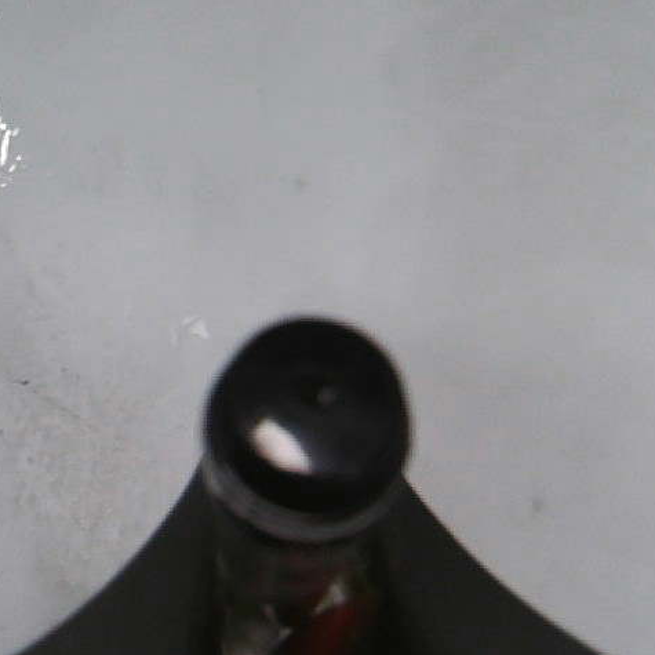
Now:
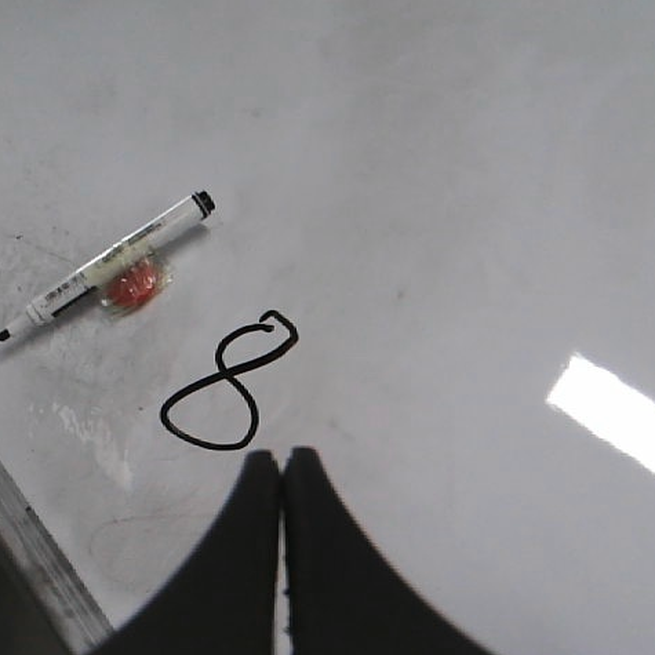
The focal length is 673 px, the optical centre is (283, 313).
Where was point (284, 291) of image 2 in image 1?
hidden
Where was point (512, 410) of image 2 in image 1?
out of view
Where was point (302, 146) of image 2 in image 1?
[368, 238]
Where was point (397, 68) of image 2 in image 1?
[505, 95]
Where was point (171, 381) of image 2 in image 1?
hidden
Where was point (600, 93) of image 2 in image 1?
out of view
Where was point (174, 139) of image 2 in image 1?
[198, 231]
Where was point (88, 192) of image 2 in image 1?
[100, 314]
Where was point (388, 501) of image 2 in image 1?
out of view
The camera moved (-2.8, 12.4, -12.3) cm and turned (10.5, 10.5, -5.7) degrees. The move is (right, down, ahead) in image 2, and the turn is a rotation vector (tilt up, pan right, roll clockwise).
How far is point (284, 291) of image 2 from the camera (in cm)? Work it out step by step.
In image 1: hidden, so can't triangulate
Depth ≈ 36.8 cm
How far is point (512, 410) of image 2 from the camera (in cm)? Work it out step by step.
In image 1: out of view, so can't triangulate
Depth ≈ 31.2 cm
